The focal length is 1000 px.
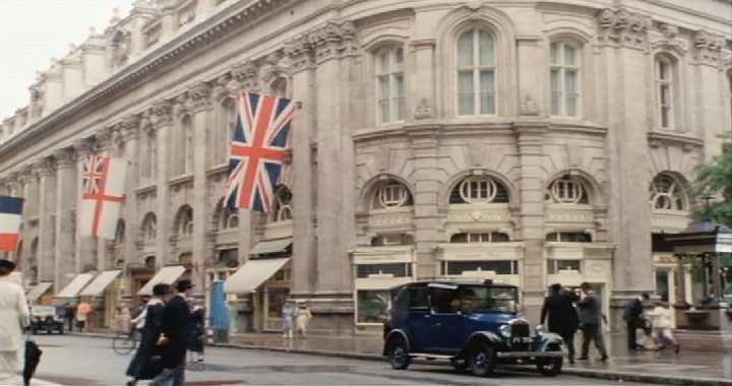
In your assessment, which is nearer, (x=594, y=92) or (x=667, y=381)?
(x=667, y=381)

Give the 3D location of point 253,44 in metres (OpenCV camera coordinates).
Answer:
(-4.71, -6.24, 42.06)

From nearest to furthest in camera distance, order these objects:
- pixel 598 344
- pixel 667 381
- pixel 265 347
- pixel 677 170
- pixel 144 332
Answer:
pixel 144 332, pixel 667 381, pixel 598 344, pixel 265 347, pixel 677 170

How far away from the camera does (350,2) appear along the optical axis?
36406mm

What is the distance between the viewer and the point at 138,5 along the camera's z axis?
55.0 m

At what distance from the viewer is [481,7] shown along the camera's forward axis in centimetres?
3409

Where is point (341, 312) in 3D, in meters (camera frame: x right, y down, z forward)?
(-0.88, 4.21, 35.38)

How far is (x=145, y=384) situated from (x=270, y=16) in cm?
2569

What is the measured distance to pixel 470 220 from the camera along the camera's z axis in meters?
33.7

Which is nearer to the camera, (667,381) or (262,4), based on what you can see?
(667,381)

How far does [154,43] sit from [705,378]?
4043 centimetres

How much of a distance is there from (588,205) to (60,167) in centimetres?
3982

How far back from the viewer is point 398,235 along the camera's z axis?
34969 mm

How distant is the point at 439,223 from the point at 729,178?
9.74m

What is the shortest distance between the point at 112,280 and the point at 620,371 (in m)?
38.3

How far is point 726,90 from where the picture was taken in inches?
1594

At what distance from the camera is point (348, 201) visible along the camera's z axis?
3581 centimetres

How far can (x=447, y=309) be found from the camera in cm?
2105

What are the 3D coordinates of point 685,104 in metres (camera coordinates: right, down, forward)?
(12.16, -3.38, 38.19)

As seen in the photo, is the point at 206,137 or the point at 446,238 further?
the point at 206,137

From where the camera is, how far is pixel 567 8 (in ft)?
114

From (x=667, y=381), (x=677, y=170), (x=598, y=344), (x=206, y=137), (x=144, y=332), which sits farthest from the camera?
(x=206, y=137)

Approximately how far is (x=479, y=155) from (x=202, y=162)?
16.3 m
